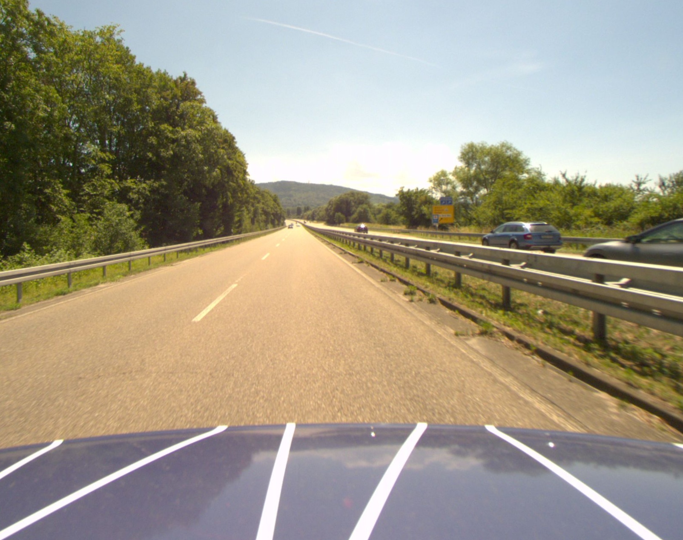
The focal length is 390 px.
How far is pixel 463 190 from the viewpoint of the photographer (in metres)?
55.4

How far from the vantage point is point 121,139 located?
26288 millimetres

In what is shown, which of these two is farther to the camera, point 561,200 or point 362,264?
point 561,200

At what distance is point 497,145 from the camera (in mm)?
47974

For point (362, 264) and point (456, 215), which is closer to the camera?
point (362, 264)

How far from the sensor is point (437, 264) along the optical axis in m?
9.10

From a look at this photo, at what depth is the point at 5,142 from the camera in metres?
17.2

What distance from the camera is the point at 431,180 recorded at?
2217 inches

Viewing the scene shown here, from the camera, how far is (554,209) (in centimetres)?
2714

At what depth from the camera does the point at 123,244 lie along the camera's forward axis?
19.9 m

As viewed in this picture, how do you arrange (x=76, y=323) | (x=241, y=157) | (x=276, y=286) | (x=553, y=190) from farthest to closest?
(x=241, y=157), (x=553, y=190), (x=276, y=286), (x=76, y=323)

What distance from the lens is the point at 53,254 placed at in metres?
15.4

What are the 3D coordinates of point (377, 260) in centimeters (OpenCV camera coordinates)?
(136, -45, 1617)

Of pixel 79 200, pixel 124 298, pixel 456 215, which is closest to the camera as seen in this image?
pixel 124 298

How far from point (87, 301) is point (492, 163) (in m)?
47.6

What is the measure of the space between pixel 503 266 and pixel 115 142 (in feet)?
106

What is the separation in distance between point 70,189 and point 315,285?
21.5 m

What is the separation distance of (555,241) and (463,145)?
39.0 m

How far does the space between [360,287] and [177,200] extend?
23.7m

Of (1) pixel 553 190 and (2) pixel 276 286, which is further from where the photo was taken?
(1) pixel 553 190

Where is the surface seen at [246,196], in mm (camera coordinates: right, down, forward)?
(-12171, -9284, 46967)

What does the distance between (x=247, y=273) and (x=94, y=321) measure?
272 inches

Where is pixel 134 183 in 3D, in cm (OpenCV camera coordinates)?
(-1801, -744, 3095)
